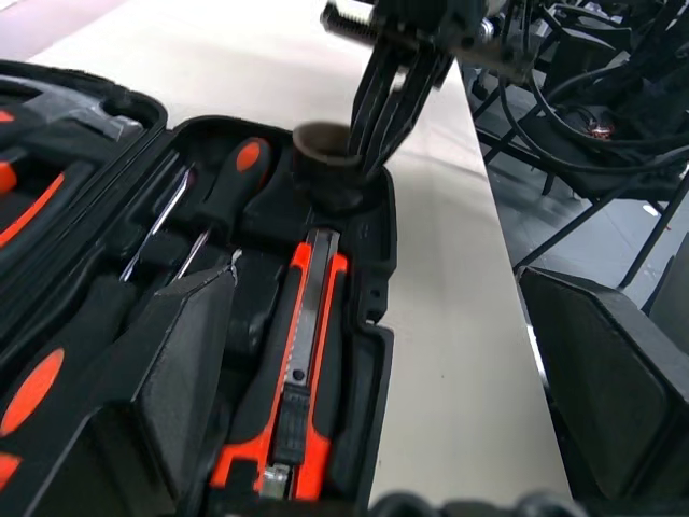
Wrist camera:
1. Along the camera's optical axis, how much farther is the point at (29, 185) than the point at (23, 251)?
0.035 meters
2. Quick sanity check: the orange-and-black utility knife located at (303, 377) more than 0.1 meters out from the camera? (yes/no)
Yes
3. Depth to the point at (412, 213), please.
0.284 meters
